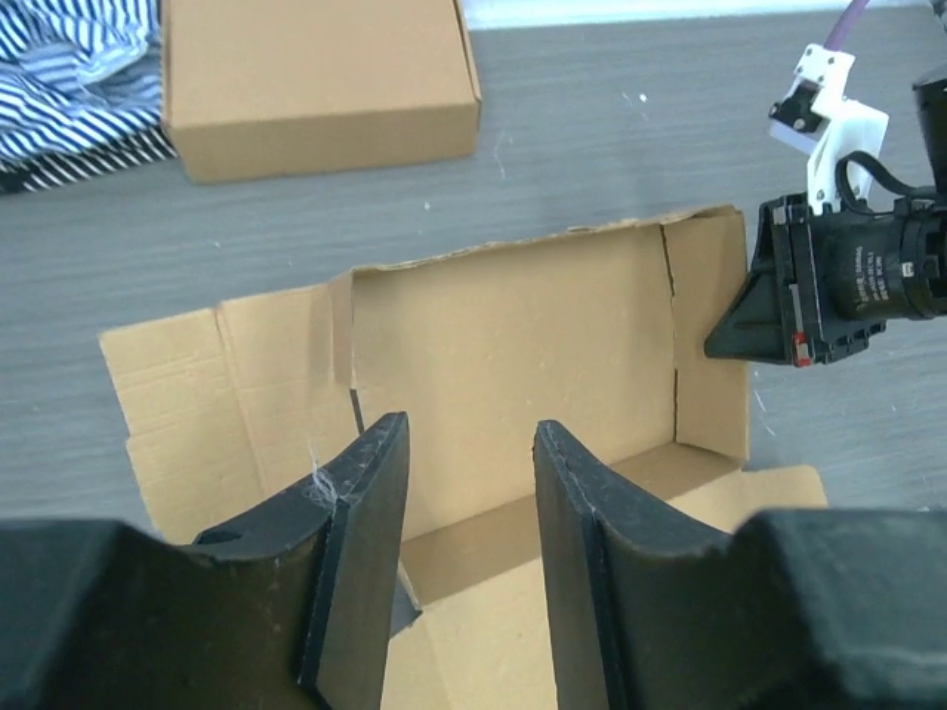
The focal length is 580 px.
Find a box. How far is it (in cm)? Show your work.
Location: (284, 88)
Edges: (164, 91), (478, 91)
Apparent size = 478 - 164 = 314 px
Actual size ≈ 25.8 cm
Depth = focal length · actual size / apparent size = 580 · 25.8 / 314 = 47.7 cm
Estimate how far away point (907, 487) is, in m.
0.479
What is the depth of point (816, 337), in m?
0.323
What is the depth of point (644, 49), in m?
0.617
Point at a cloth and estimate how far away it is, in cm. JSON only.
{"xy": [80, 59], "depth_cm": 46.5}
